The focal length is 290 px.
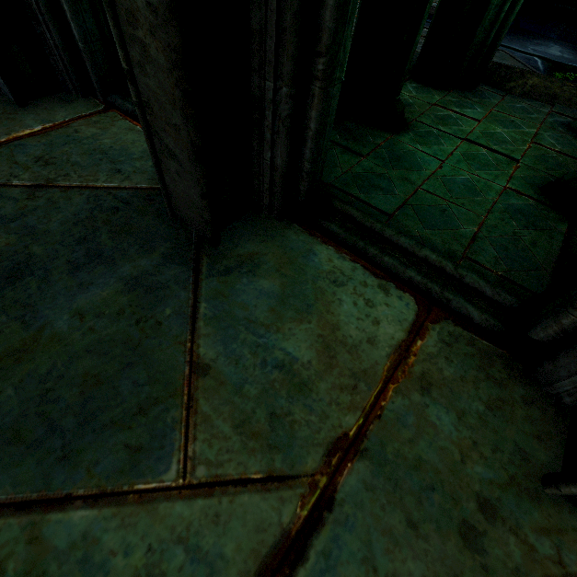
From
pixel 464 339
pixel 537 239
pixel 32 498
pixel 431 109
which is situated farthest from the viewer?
pixel 431 109

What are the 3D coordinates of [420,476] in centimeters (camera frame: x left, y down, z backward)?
(-73, 104, -162)

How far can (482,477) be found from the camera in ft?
5.40

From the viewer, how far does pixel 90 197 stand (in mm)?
2674

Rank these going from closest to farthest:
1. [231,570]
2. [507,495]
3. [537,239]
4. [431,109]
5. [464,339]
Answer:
[231,570] < [507,495] < [464,339] < [537,239] < [431,109]

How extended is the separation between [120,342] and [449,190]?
378cm

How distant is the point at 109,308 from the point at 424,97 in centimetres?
591

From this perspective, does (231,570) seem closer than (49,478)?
Yes

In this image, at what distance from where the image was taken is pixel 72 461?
60.2 inches

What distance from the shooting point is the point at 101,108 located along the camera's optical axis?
3.61 m

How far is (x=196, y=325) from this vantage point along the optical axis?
80.0 inches

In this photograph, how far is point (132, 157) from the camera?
308cm

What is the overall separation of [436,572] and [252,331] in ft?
5.10

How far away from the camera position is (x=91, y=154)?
3047mm

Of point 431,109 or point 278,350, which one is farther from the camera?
point 431,109

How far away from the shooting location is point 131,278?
2.21 m

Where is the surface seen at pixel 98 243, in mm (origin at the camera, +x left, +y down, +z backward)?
(1519, -360, -2375)

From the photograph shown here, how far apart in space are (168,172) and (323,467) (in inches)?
87.3

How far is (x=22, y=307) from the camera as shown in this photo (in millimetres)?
1997

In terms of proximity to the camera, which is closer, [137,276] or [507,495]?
[507,495]

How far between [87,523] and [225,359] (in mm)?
981

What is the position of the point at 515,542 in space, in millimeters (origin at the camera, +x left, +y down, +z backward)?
(-1154, 1289, -1488)

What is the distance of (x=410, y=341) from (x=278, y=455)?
1.18 metres
